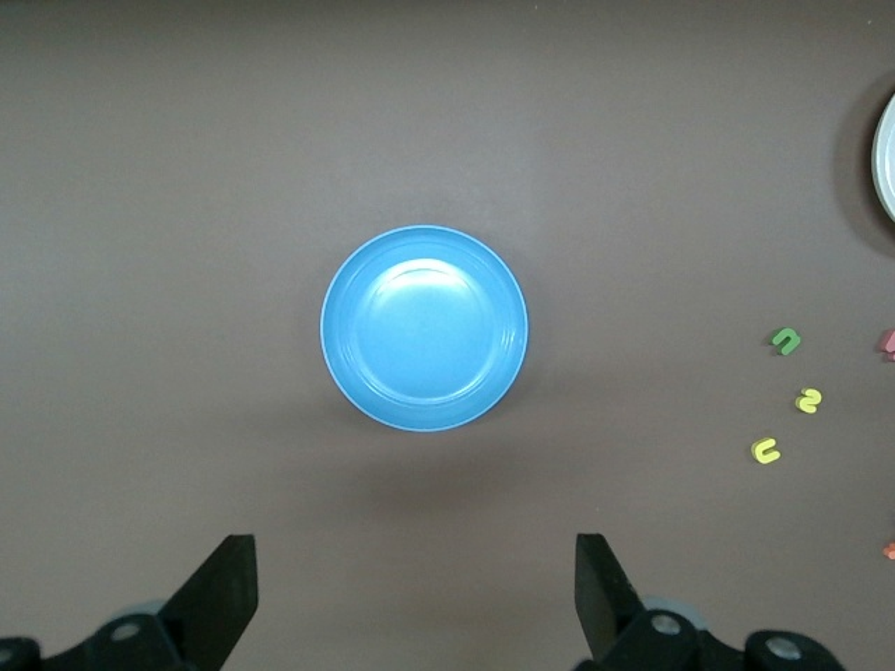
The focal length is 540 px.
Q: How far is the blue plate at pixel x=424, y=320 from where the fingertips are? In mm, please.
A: 379mm
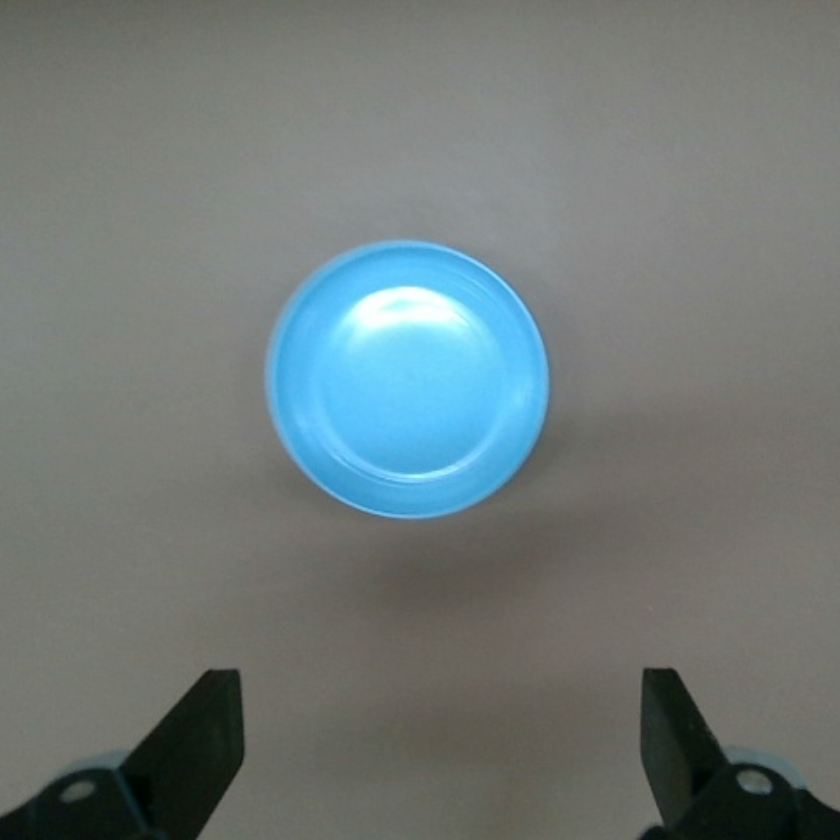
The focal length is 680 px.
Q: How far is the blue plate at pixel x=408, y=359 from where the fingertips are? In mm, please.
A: 353mm
